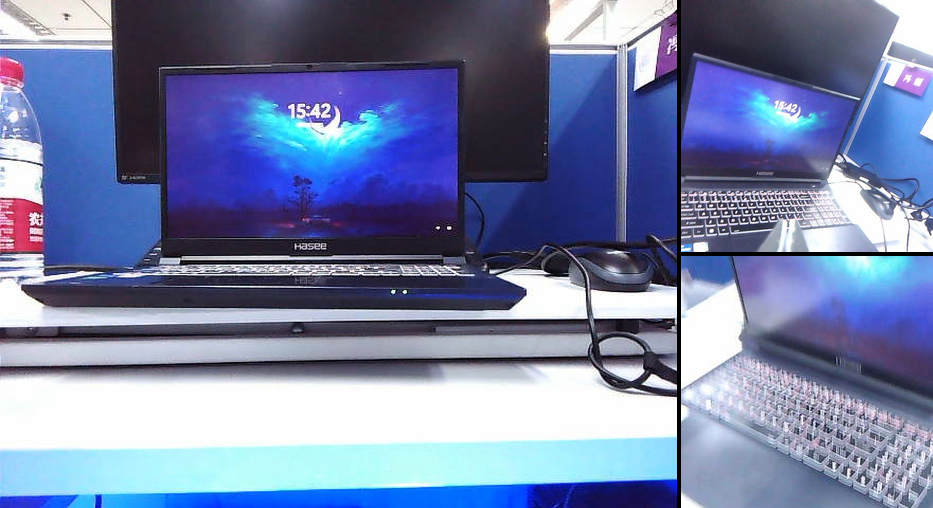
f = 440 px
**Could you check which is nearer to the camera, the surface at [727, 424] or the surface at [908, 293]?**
The surface at [908, 293].

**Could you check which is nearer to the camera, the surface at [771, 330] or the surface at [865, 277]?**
The surface at [865, 277].

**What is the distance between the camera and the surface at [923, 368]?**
0.459m.

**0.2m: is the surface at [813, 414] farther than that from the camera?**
Yes.

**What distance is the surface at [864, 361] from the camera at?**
0.515m.

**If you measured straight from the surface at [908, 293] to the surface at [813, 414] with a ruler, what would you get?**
0.172m.

